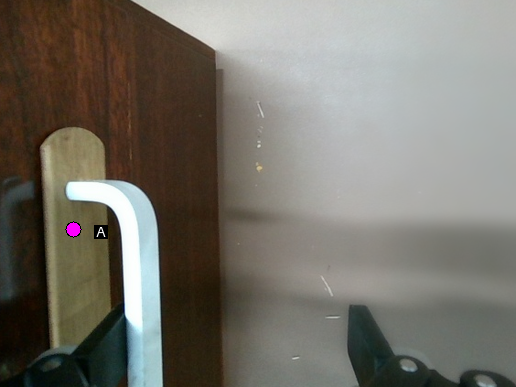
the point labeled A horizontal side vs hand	left
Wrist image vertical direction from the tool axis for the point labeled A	up
